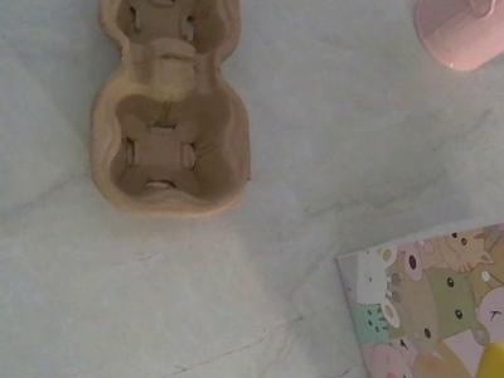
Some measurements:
Which side of the frame should the arm head for if it wants to touch the cardboard cup carrier: right or left?
left
For the cardboard cup carrier to come late in a sideways sweep across the picture, which side should the sweep start on, left or right?
right
